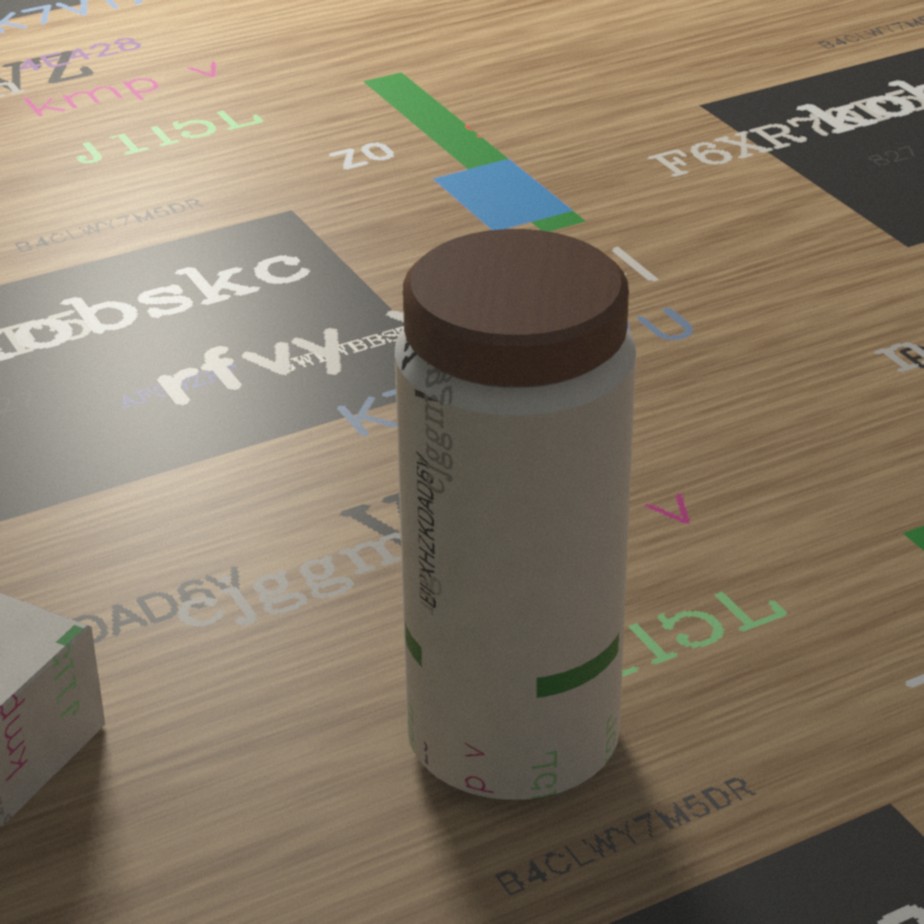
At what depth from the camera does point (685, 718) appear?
2.021 feet

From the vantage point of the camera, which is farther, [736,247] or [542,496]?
[736,247]

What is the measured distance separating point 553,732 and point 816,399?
0.756ft

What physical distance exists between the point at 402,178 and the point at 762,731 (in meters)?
0.363

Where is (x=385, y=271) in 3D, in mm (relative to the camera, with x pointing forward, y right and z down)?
(831, -30, -75)

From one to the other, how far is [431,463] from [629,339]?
0.059 metres

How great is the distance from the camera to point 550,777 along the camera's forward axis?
0.578 m

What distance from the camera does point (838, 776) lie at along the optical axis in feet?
1.953

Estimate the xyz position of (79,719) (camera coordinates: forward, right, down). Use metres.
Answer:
(0.602, -0.109, 0.073)

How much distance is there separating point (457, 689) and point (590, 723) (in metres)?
0.039

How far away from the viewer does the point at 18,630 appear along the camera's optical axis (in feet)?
1.941

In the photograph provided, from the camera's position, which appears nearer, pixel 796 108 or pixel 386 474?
pixel 386 474

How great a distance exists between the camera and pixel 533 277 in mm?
522

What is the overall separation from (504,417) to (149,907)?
16.5 centimetres

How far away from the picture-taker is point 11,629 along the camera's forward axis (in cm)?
59.2

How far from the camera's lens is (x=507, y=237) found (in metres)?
0.539

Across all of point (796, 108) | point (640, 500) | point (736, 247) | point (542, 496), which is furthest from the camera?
point (796, 108)

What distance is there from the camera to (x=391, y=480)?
715 millimetres

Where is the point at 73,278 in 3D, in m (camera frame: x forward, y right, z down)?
(0.829, -0.152, -0.072)

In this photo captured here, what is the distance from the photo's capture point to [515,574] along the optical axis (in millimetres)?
536

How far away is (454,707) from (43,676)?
0.113m

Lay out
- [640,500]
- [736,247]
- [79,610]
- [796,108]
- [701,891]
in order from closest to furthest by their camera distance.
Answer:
[701,891], [79,610], [640,500], [736,247], [796,108]

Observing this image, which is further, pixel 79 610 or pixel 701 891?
pixel 79 610
